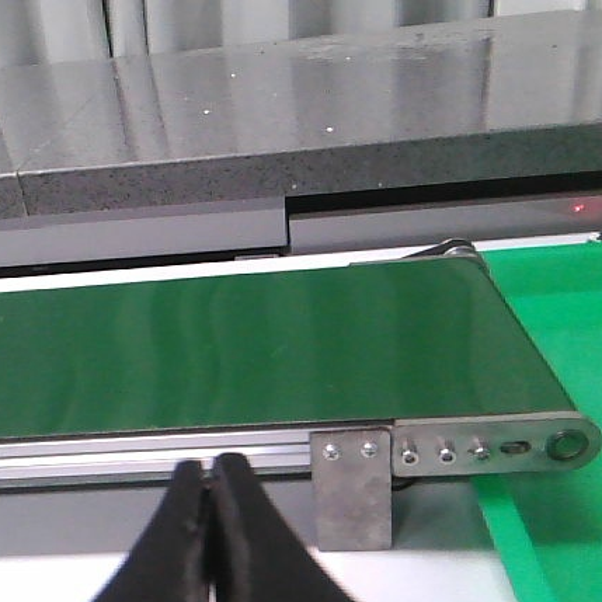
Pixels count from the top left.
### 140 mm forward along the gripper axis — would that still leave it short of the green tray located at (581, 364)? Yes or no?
yes

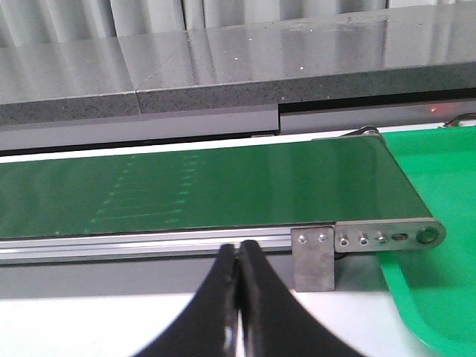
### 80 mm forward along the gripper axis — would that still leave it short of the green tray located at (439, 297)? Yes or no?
yes

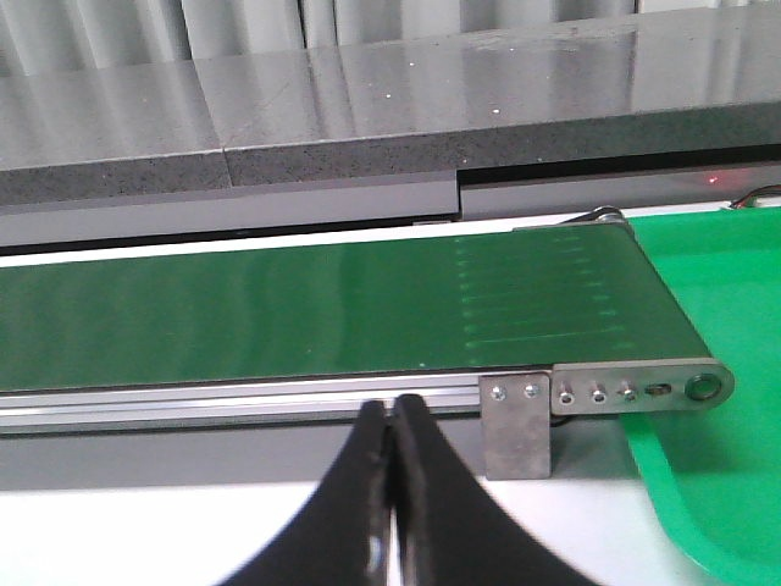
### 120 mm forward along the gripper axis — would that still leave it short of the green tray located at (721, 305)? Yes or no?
yes

